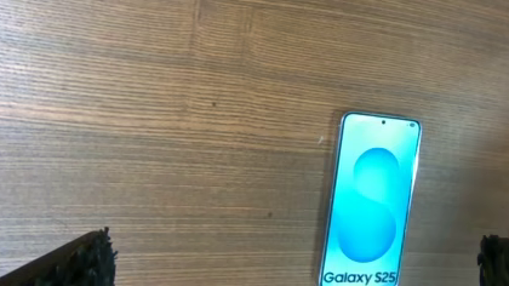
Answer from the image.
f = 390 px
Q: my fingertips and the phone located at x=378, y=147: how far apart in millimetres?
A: approximately 226 millimeters
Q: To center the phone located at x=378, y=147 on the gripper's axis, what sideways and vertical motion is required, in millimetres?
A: right 59 millimeters; down 86 millimeters
